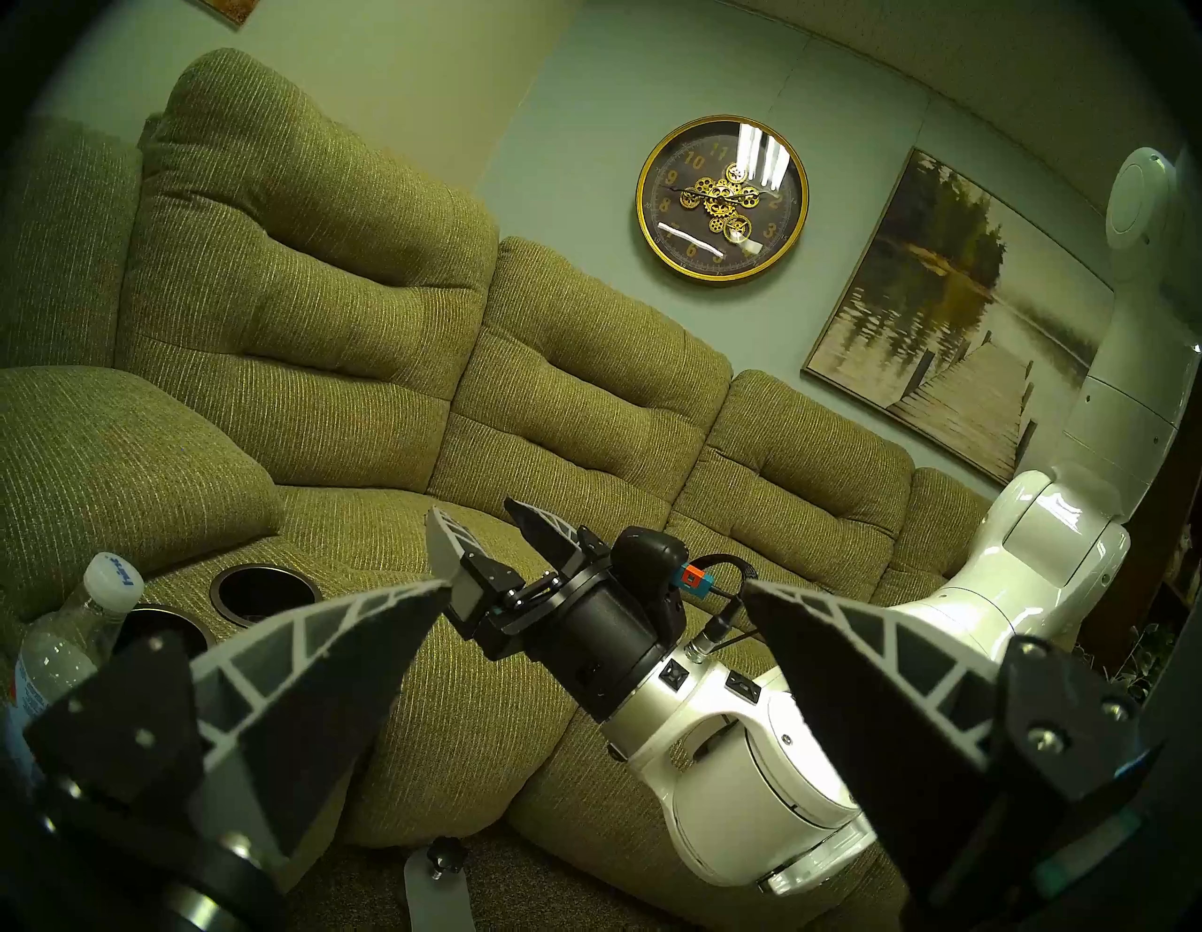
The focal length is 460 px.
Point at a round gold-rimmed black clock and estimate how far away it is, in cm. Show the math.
Position in the image: (724, 192)
Edges: (657, 254), (786, 141)
Size in the image = sqrt((786 - 657)**2 + (254 - 141)**2) = 171 px
Real size ~ 59.7 cm
Depth = focal length * real size / size in the image = 460 * 59.7 / 171 = 160.6 cm
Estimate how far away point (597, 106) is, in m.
1.584
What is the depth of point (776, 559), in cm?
120.5
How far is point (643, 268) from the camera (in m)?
1.635
